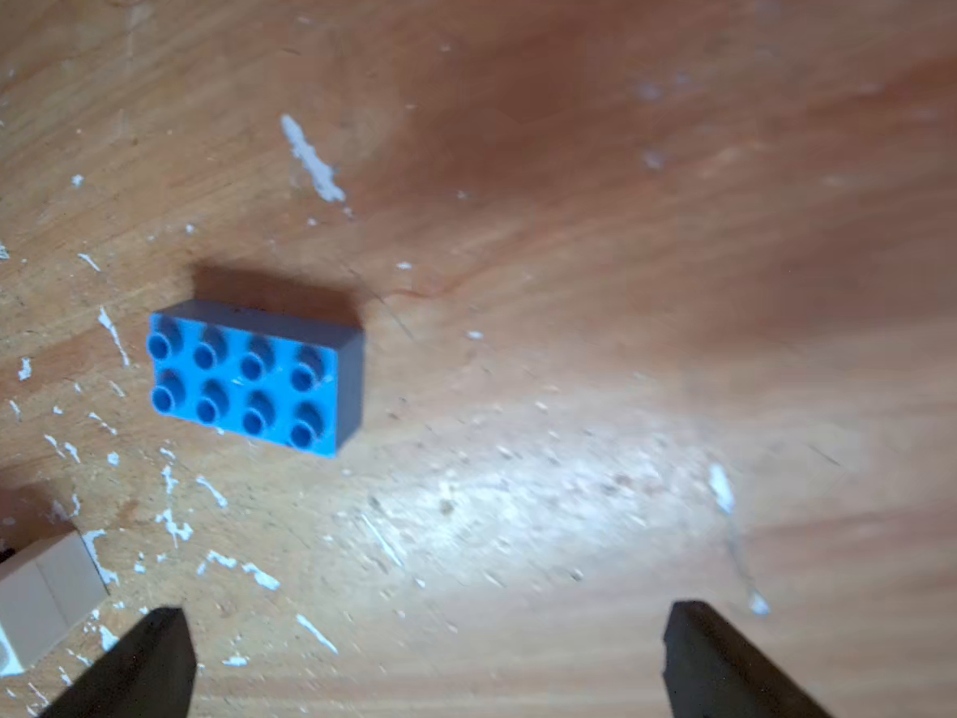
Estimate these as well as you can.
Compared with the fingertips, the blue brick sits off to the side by 0.050 meters left.
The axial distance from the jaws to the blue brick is 0.073 meters.
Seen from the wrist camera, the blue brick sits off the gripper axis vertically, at 0.005 meters up.
